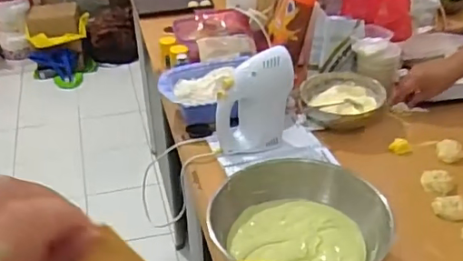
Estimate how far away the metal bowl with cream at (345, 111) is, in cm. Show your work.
Edge pixels: (299, 99), (387, 99)
Physical span ≈ 18.4 cm
Span in pixels = 387 - 299 = 88 px
Focal length ≈ 530 px
Distance = focal length * physical span / span in pixels = 530 * 18.4 / 88 = 110.8 cm
